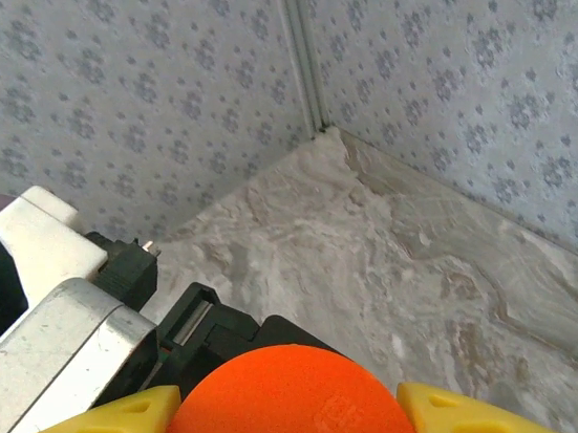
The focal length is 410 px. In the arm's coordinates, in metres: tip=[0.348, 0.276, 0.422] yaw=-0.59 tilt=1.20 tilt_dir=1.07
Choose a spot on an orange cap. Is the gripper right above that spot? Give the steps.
Orange cap: pixel (291, 410)
Spot straight below the gripper: (286, 407)
Error right in the image ≈ 0.005 m
Error up in the image ≈ -0.007 m
Image right, in the arm's axes = (cos(yaw), sin(yaw)) = (cos(-0.59), sin(-0.59)) = (0.831, -0.556)
Image up, in the arm's axes = (-sin(yaw), cos(yaw)) = (0.556, 0.831)
Move = error right * image right + error up * image up = 0.005 * (0.831, -0.556) + (-0.007) * (0.556, 0.831) = (0.000, -0.009) m
Target = tip + move = (0.348, 0.276) + (0.000, -0.009) = (0.348, 0.267) m
Distance to move = sqrt(0.000^2 + (-0.009)^2) = 0.009 m
Lined up (within 0.02 m)? 0.009 < 0.02, so yes
